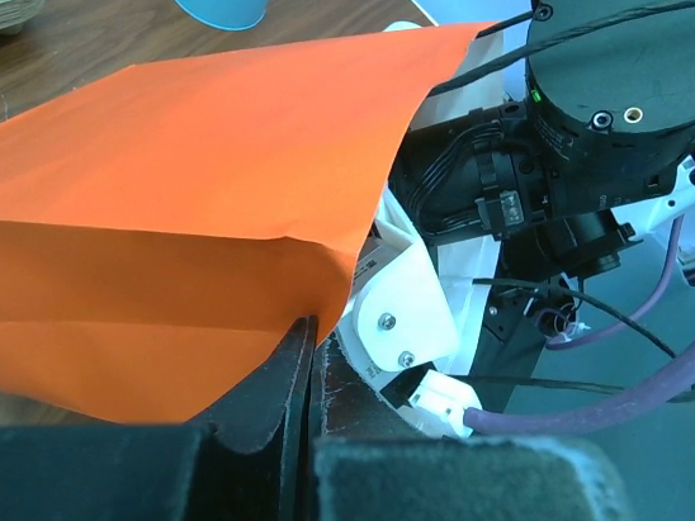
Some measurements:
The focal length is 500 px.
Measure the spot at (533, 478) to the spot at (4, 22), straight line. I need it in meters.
0.460 metres
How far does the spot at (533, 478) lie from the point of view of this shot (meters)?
0.032 metres
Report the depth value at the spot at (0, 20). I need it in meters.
0.353 metres
